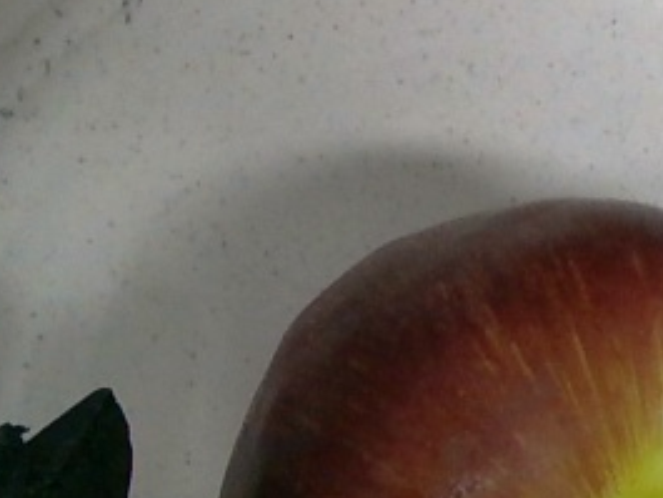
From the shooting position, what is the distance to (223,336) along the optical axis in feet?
0.49

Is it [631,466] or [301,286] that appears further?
[301,286]

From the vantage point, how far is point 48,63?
0.478ft

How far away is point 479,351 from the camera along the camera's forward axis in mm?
86

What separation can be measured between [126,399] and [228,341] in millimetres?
16

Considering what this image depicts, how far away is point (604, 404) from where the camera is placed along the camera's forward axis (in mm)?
84

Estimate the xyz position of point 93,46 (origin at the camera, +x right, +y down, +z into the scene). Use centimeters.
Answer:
(-3.4, -2.9, 14.8)

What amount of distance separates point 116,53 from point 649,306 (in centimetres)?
9.2

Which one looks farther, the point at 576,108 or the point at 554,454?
the point at 576,108

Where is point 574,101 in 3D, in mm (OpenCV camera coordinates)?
(40, -24, 162)

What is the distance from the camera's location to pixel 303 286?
152 mm

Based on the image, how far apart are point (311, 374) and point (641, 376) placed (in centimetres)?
3.0

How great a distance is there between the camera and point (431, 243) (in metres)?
0.10

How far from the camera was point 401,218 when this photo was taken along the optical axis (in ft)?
0.51

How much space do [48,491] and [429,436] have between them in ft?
0.10

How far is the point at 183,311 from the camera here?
5.85 inches

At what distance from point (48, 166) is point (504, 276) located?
80mm

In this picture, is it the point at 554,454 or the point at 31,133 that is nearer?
the point at 554,454

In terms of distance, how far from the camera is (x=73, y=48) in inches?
5.78

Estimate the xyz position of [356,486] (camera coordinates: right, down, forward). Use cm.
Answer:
(0.2, 2.0, 8.5)
